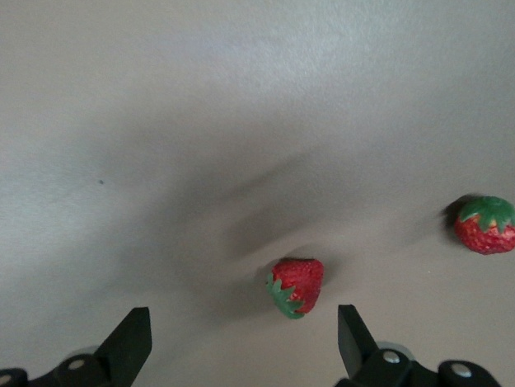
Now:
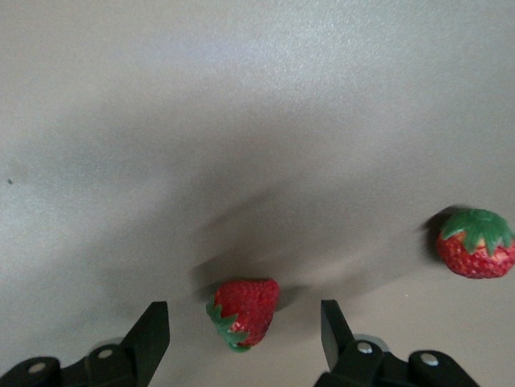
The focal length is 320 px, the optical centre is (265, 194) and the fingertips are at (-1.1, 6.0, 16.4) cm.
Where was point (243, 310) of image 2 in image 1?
[298, 283]
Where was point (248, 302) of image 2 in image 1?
[302, 277]
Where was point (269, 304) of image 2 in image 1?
[318, 278]
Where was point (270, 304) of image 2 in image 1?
[318, 278]
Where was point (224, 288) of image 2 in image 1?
[281, 266]
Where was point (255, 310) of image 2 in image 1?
[308, 283]
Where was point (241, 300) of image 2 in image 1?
[296, 276]
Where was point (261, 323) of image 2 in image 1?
[314, 293]
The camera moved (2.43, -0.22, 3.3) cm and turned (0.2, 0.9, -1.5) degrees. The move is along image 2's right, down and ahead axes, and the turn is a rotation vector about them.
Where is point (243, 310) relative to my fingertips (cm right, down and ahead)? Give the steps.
In image 1: (298, 283)
Lens distortion: small
With the camera's turn undone = (298, 283) rotated by (-0.2, -0.9, 1.5) degrees = (291, 285)
Shift in x = 291 - 243 = 48 px
Pixels from centre = 291 - 265 = 26 px
Depth = (focal length * move right - pixels from centre * move ahead) / shift = (320 * 2.43 - 26 * 3.3) / 48 = (777.6 - 85.8) / 48 = 691.8 / 48 = 14.4 cm
Right of the camera = (x - centre x) * depth / focal length = (243 - 265) * 14.4 / 320 = -1.0 cm
Down from the camera = (y - centre y) * depth / focal length = (310 - 194) * 14.4 / 320 = 5.2 cm
Offset = (right, down, depth) - fingertips = (-1.0, 5.2, 14.4) - (-1.1, 6.0, 16.4) = (0.1, -0.8, -2.0) cm
Between the fingers? yes
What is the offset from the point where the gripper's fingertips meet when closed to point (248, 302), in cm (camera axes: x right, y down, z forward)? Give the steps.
In image 1: (302, 277)
Lens distortion: small
With the camera's turn undone = (302, 277) rotated by (-0.2, -0.9, 1.5) degrees = (295, 279)
Shift in x = 295 - 248 = 47 px
Pixels from centre = 295 - 265 = 30 px
Depth = (focal length * move right - pixels from centre * move ahead) / shift = (320 * 2.43 - 30 * 3.3) / 47 = (777.6 - 99) / 47 = 678.6 / 47 = 14.4 cm
Right of the camera = (x - centre x) * depth / focal length = (248 - 265) * 14.4 / 320 = -0.8 cm
Down from the camera = (y - centre y) * depth / focal length = (302 - 194) * 14.4 / 320 = 4.9 cm
Offset = (right, down, depth) - fingertips = (-0.8, 4.9, 14.4) - (-1.1, 6.0, 16.4) = (0.3, -1.1, -2.0) cm
Between the fingers? maybe
